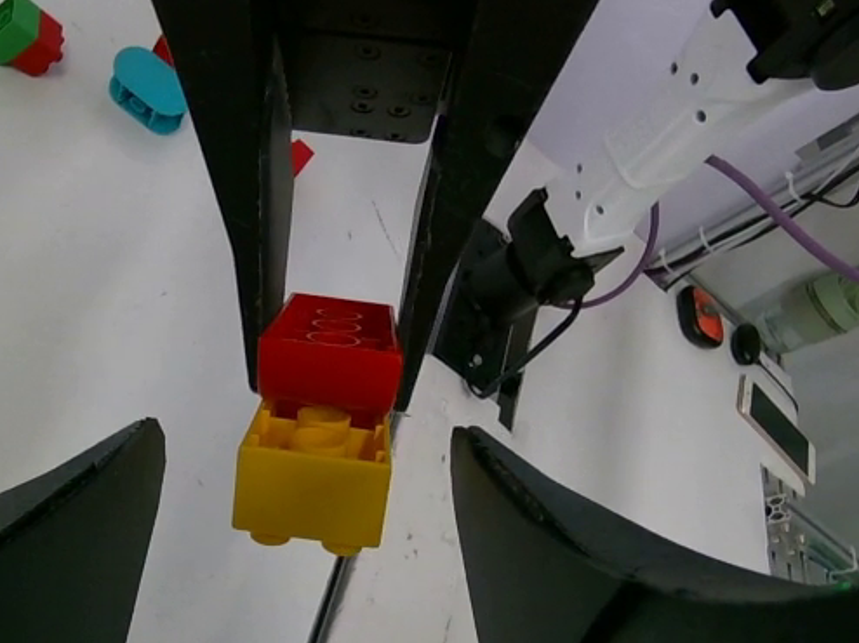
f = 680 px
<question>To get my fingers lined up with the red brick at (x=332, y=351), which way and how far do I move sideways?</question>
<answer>0.6 cm to the right.</answer>
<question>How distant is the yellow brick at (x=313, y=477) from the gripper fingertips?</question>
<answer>Around 1.4 cm to the yellow brick at (x=313, y=477).</answer>
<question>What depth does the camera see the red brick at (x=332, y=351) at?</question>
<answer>It's roughly 14.9 cm from the lens.</answer>
